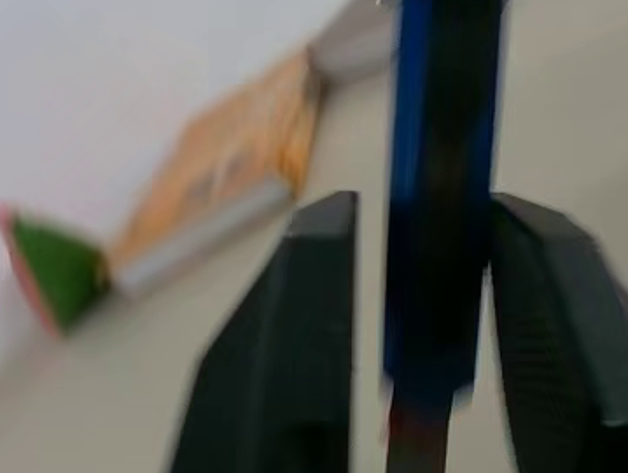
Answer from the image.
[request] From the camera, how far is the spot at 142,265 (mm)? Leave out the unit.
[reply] 514
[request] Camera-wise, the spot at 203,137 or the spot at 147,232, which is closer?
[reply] spot at 147,232
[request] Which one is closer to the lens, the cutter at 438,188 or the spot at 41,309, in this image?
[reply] cutter at 438,188
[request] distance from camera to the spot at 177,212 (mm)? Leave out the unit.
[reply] 519
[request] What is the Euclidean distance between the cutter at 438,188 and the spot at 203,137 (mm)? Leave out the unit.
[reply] 569
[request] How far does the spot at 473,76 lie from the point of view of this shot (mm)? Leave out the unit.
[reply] 84
